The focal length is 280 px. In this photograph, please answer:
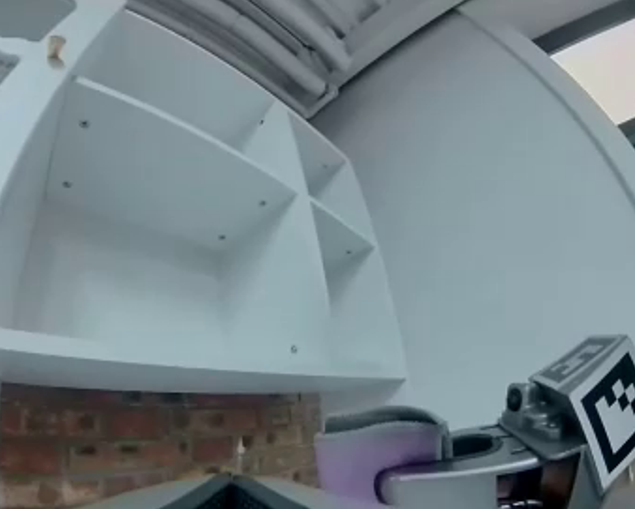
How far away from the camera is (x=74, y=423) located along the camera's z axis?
0.288 metres

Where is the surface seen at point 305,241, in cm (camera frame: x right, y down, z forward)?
(-2.0, -2.3, 49.8)

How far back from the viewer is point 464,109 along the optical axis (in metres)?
1.095

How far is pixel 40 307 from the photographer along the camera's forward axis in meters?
0.286

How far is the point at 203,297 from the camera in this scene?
0.546 metres

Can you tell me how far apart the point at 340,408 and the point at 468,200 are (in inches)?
31.10

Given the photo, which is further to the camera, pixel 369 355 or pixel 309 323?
pixel 369 355

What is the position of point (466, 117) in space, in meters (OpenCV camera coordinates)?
(0.575, -0.530, 1.081)

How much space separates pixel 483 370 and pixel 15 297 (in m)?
1.078

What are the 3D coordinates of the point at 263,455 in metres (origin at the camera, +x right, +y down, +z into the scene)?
(-0.108, 0.482, 0.565)

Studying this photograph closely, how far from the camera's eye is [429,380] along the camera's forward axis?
84.5cm

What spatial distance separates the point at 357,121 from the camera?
1392mm

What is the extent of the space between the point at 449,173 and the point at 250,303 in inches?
34.86

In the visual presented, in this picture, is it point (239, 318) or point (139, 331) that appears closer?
point (139, 331)

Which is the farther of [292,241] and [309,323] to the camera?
[292,241]

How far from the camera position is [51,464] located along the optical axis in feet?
0.739

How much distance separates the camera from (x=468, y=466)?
0.138 m

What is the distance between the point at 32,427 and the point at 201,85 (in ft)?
2.487

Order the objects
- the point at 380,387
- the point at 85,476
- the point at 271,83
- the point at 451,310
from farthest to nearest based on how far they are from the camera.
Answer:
the point at 271,83, the point at 451,310, the point at 380,387, the point at 85,476

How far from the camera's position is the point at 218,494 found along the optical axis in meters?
0.070

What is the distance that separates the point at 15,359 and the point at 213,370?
0.176m

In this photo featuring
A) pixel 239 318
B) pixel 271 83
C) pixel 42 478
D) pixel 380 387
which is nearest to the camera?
pixel 42 478

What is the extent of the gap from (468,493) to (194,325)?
19.61 inches
